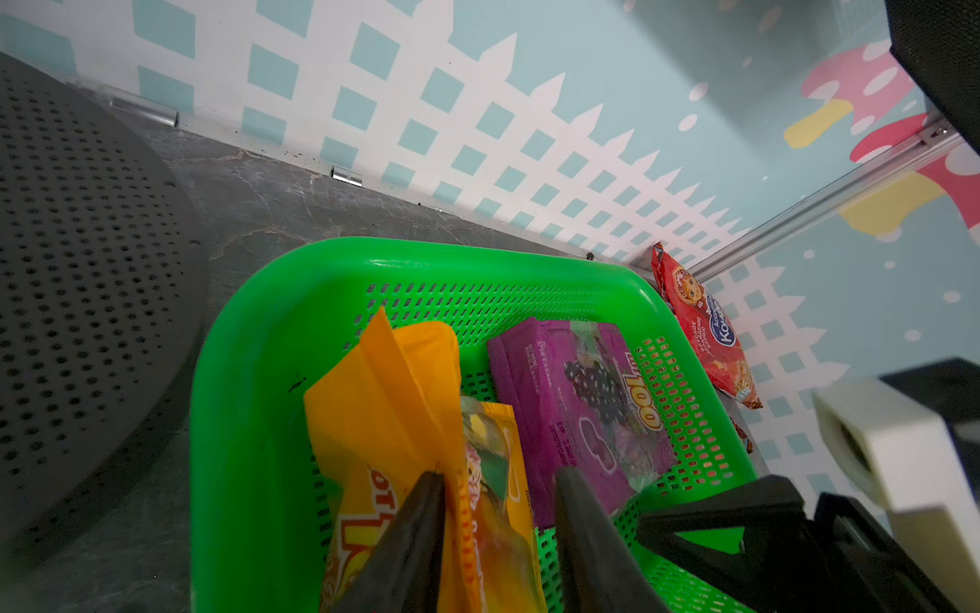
Do you know how far the fingertips are from the purple bag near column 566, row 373, in centimeters?
About 17.6 cm.
Do you know how far the fingertips are from the dark perforated disc near column 103, row 258, in centimeters?
About 16.6 cm.
